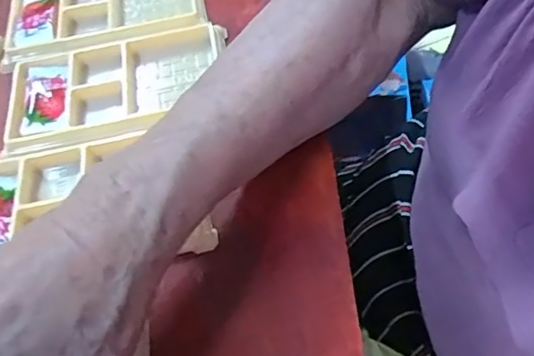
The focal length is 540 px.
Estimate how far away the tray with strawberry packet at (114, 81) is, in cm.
33.5
